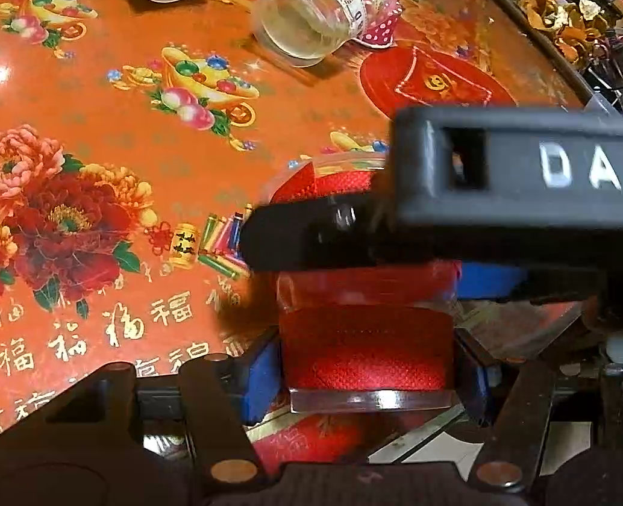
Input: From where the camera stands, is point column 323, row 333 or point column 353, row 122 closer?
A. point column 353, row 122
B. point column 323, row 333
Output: B.
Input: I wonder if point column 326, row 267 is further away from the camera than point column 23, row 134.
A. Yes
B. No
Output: B.
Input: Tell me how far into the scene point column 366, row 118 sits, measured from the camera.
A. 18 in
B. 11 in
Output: B.
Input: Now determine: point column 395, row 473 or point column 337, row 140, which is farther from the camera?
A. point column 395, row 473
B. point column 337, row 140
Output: B.
